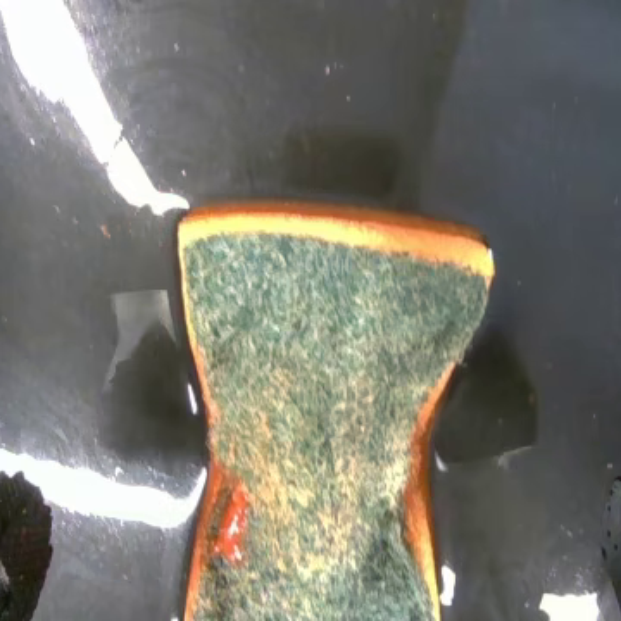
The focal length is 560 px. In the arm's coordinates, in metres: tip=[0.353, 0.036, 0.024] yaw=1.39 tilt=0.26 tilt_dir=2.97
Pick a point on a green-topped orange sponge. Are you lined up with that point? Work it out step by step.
Green-topped orange sponge: at (325, 414)
Going straight down, the gripper lands at: (321, 494)
Error right in the picture ≈ 0.001 m
Error up in the picture ≈ 0.015 m
Picture right, in the arm's axes = (cos(yaw), sin(yaw)) = (cos(1.39), sin(1.39)) = (0.180, 0.984)
Picture up, in the arm's axes = (-sin(yaw), cos(yaw)) = (-0.984, 0.180)
Move = error right * picture right + error up * picture up = 0.001 * (0.180, 0.984) + 0.015 * (-0.984, 0.180) = (-0.015, 0.004) m
New position = tip + move = (0.353, 0.036) + (-0.015, 0.004) = (0.338, 0.040) m
Length of the move = sqrt((-0.015)^2 + 0.004^2) = 0.016 m
Lined up (within 0.02 m)? 0.016 < 0.02, so yes
